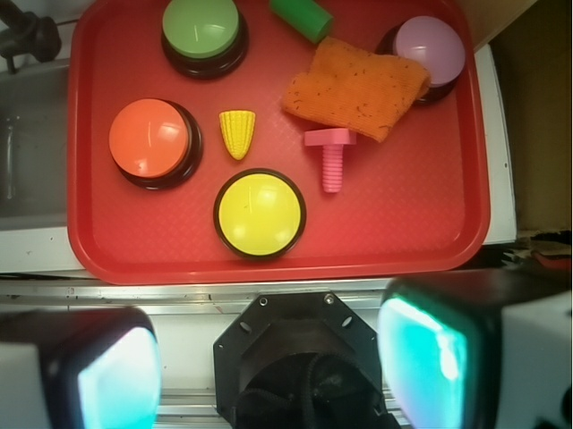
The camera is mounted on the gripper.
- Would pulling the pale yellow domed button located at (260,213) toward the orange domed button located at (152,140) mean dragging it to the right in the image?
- no
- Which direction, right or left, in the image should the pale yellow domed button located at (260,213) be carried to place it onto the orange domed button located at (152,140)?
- left
